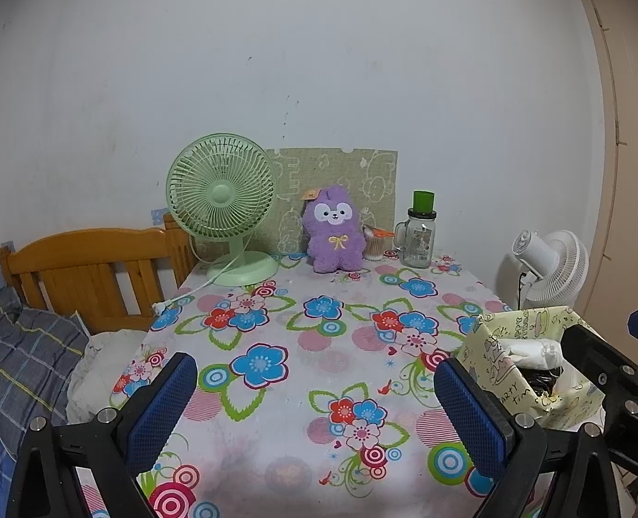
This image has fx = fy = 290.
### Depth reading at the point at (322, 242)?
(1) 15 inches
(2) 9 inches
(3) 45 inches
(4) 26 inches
(4) 26 inches

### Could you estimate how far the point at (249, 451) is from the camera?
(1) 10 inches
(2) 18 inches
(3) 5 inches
(1) 10 inches

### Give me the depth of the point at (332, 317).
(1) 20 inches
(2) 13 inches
(1) 20 inches

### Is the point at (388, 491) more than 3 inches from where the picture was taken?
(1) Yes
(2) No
(1) Yes

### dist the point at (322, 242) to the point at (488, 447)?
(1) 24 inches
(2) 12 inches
(1) 24 inches

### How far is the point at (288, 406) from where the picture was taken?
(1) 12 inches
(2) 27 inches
(1) 12 inches

